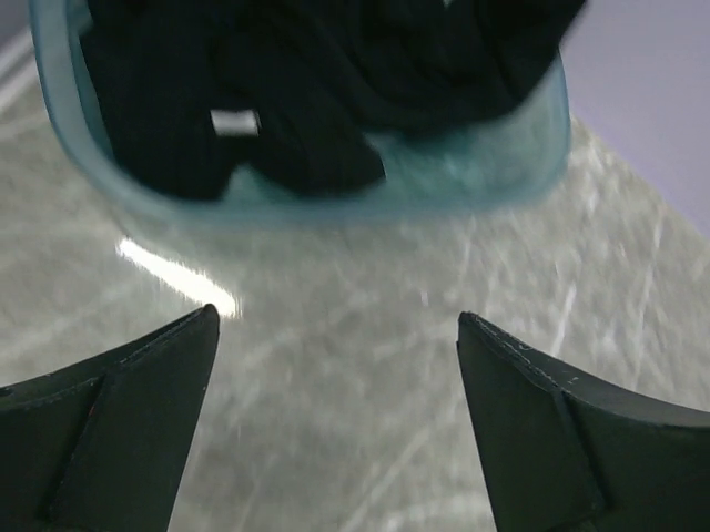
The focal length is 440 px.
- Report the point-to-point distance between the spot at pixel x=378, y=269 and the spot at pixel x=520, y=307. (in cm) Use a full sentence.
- The vector from the spot at pixel x=378, y=269 to the spot at pixel x=520, y=307 has a length of 14.7 centimeters.
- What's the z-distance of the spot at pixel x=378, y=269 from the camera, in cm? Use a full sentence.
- The spot at pixel x=378, y=269 sits 36.0 centimeters from the camera.
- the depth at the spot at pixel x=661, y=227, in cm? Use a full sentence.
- From the lens, the spot at pixel x=661, y=227 is about 49.0 centimeters away.
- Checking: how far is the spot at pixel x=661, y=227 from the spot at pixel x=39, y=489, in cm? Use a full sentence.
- The estimated distance from the spot at pixel x=39, y=489 to the spot at pixel x=661, y=227 is 58.9 centimeters.
